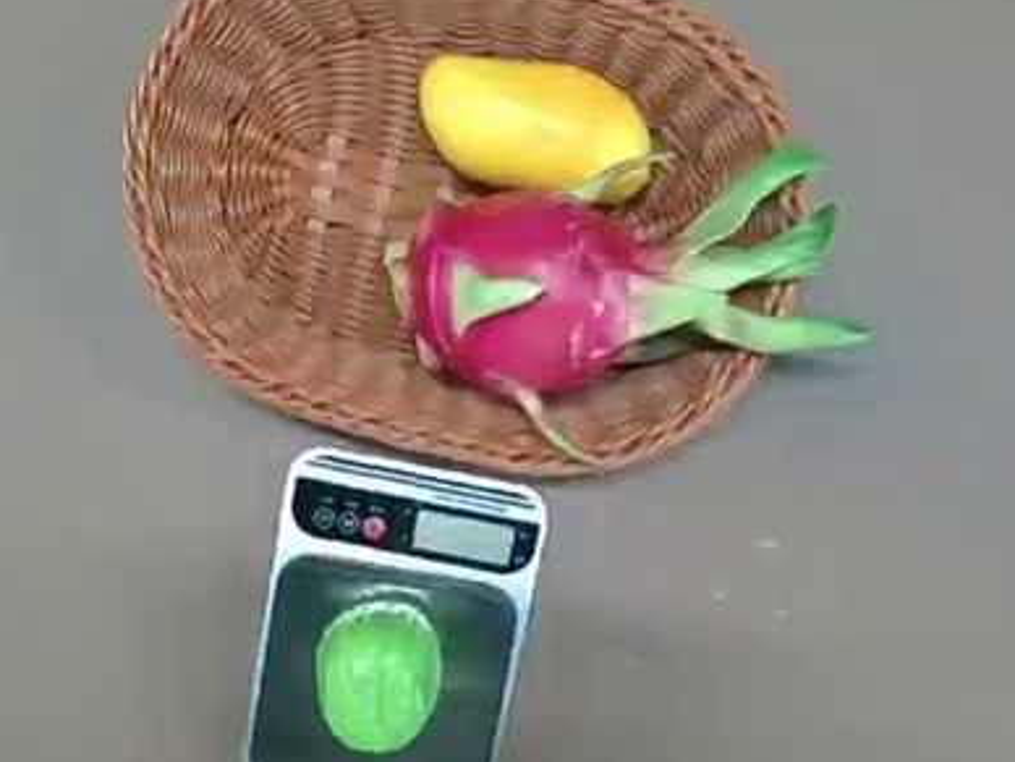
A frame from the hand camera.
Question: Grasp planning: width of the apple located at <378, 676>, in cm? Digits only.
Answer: 6.4

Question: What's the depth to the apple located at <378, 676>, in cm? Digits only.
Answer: 50.6

